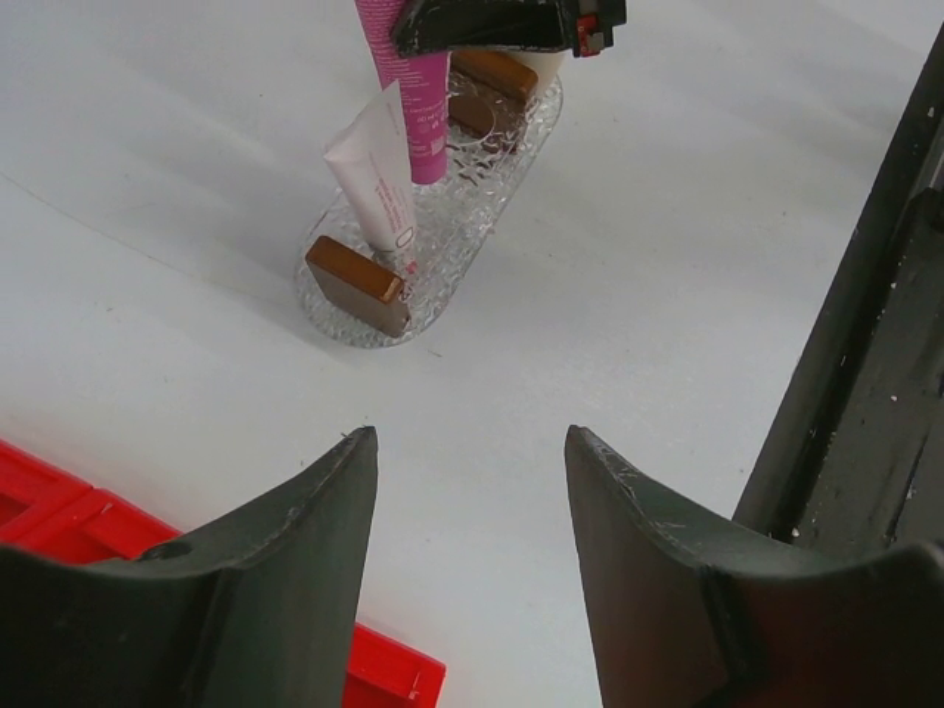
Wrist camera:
What's the depth of the brown block located at 359,286 in this frame? [mm] Leave out the unit.

339

tool tip to the pink toothpaste tube located at 424,74, distance please
[mm] Leave out the unit.

208

For this frame, decide whether the end effector is aligned with the white tube located at 369,155 to within 30 mm. (Y/N)

N

How far does the brown block located at 359,286 sit to either side of the jaws? [mm]

67 left

